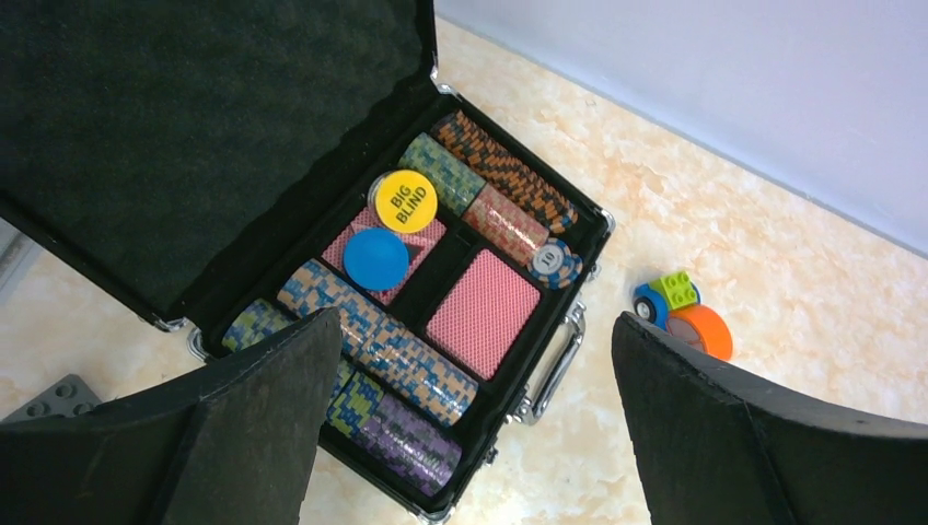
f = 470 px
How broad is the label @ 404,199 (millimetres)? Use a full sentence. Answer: Edge to edge, the label @ 404,199 spans 49 millimetres.
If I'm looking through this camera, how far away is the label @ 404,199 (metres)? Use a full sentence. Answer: The camera is separated from the label @ 404,199 by 0.38 metres.
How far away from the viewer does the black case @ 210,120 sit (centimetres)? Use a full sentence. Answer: Relative to the camera, the black case @ 210,120 sits at a depth of 26 centimetres.
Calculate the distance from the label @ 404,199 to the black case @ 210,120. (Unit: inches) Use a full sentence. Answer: The Euclidean distance from the label @ 404,199 to the black case @ 210,120 measures 6 inches.
